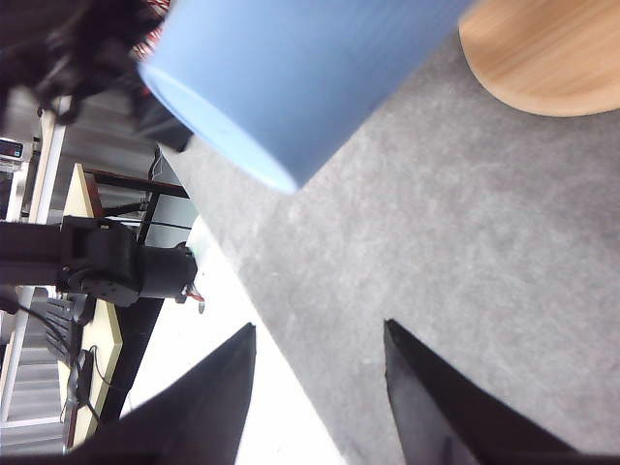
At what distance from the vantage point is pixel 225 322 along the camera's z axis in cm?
46.5

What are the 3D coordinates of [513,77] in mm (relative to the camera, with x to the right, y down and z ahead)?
(97, -77, 219)

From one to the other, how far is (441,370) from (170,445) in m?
0.056

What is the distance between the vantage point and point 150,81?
140 millimetres

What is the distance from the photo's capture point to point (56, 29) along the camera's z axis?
228 mm

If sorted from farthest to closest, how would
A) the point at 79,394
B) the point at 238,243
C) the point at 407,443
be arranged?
the point at 79,394, the point at 238,243, the point at 407,443

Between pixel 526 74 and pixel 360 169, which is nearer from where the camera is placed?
pixel 526 74

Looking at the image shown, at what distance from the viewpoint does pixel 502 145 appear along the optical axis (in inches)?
9.18

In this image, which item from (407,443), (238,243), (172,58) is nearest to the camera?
(407,443)

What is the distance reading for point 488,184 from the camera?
0.777 feet

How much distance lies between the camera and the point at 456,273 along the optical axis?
0.245 meters

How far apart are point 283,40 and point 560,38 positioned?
0.151 m

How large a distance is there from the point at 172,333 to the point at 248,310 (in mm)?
207

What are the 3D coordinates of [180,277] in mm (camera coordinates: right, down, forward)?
(-170, 57, 542)

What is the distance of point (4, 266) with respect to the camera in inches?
16.31

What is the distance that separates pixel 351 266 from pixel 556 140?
155mm

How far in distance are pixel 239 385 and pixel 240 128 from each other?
0.068 metres

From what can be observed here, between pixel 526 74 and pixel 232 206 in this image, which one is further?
pixel 232 206

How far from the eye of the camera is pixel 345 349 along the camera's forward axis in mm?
310

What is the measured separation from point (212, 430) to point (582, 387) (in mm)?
170

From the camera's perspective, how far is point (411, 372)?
0.310ft

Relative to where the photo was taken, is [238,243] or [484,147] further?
[238,243]

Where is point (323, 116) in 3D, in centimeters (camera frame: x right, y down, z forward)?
(0.1, -3.3, 12.7)
